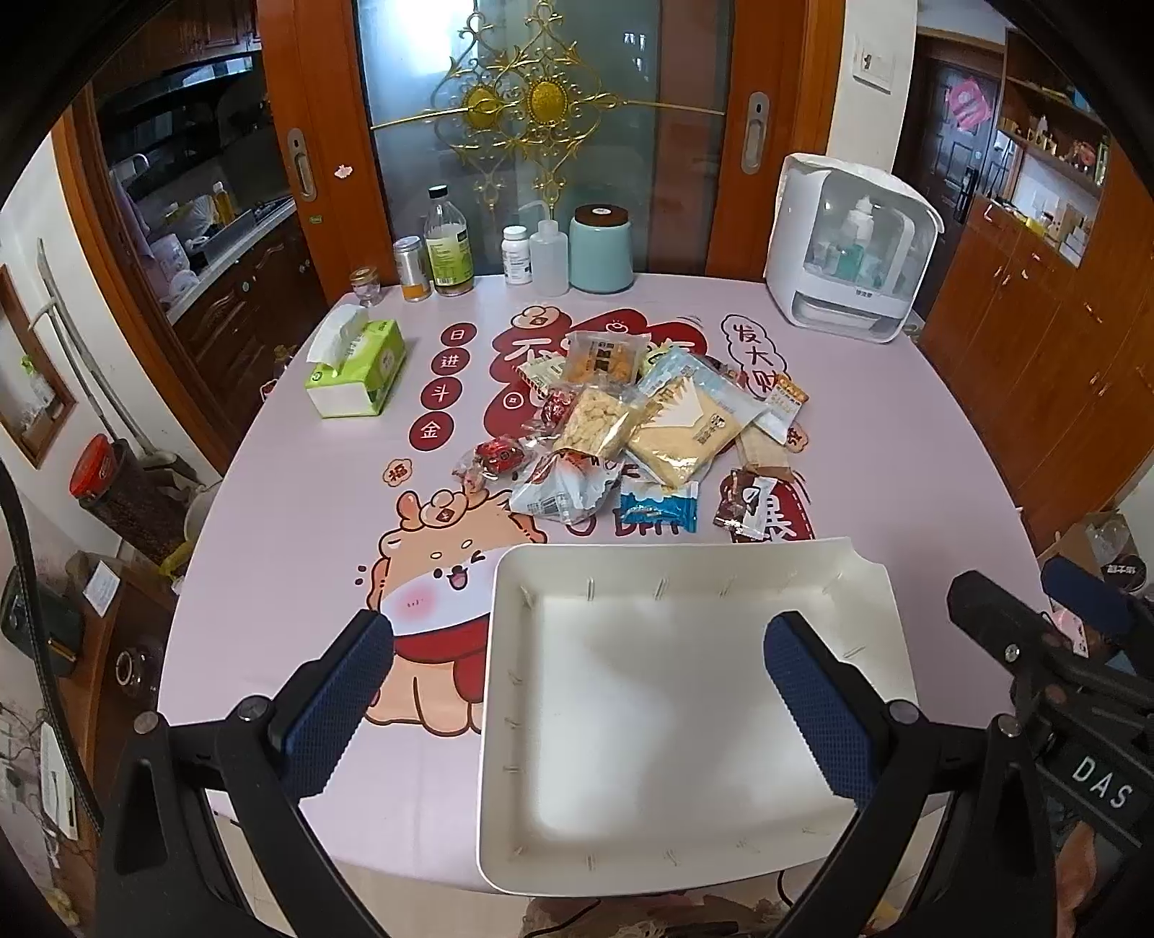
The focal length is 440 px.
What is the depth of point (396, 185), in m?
0.610
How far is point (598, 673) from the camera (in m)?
0.343
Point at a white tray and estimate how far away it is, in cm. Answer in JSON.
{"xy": [647, 757], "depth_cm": 29.9}
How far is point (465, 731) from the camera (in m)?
0.314
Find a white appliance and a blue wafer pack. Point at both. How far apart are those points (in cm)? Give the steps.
White appliance: pixel (855, 236), depth ≈ 51.1 cm
Blue wafer pack: pixel (647, 503), depth ≈ 42.1 cm
Gap across the image ≈ 55.8 cm
Depth gap = 51.1 − 42.1 = 9.0 cm
Straight-line distance = √(gap across the image² + depth gap²) = √(55.8² + 9.0²) = 56.5 cm
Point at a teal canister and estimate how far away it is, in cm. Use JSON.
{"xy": [598, 239], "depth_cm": 61.3}
